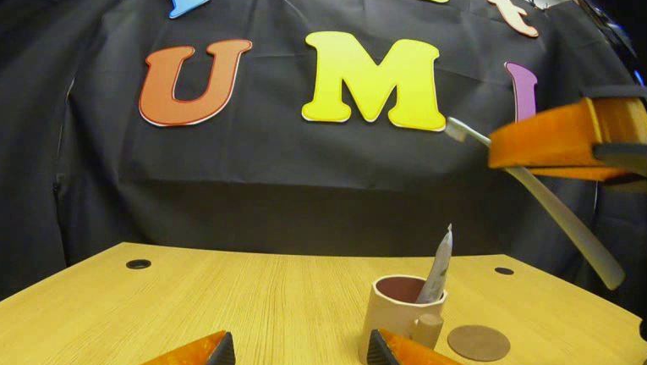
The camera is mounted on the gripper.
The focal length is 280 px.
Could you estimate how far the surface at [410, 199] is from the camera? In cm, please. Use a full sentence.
From the viewpoint of this photo, the surface at [410, 199] is 57.9 cm away.

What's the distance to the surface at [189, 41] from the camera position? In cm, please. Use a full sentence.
The distance between the lens and the surface at [189, 41] is 56.2 cm.

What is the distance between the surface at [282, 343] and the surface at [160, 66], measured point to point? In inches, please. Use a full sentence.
The vector from the surface at [282, 343] to the surface at [160, 66] has a length of 28.9 in.

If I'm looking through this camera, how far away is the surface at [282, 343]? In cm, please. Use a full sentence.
In this image, the depth of the surface at [282, 343] is roughly 22.6 cm.

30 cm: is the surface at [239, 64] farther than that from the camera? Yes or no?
Yes

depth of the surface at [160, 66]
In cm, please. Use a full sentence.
Seen from the camera, the surface at [160, 66] lies at a depth of 54.9 cm.

